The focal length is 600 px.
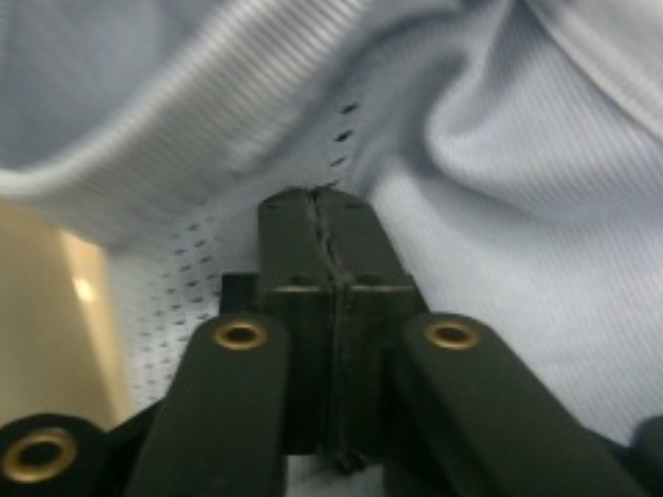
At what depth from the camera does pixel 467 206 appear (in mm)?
118

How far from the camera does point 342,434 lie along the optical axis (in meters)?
0.087

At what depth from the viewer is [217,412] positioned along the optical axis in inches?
2.44

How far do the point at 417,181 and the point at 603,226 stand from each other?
3.4cm

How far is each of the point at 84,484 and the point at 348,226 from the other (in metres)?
0.058

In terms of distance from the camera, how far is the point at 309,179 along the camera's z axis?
12.0cm

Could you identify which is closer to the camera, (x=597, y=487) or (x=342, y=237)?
(x=597, y=487)

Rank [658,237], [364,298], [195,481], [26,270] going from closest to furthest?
[195,481], [364,298], [658,237], [26,270]

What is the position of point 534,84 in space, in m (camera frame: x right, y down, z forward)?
(0.036, -0.030, 0.114)

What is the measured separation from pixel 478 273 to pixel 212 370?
0.062m

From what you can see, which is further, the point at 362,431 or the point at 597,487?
the point at 362,431

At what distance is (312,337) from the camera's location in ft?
0.275

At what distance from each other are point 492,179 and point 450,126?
1.3 centimetres

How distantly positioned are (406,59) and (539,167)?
31mm

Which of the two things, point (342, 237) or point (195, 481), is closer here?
point (195, 481)

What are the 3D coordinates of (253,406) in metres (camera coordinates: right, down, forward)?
(-0.008, 0.017, 0.063)

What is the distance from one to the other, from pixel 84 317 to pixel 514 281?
0.331ft

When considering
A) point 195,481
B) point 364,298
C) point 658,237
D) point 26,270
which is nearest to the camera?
point 195,481

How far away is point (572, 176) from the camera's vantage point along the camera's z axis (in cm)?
11.1

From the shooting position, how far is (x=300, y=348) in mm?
84

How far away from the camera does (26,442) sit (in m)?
0.059

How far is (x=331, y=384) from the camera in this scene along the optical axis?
0.283ft

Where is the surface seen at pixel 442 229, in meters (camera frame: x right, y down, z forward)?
(0.021, -0.004, 0.118)
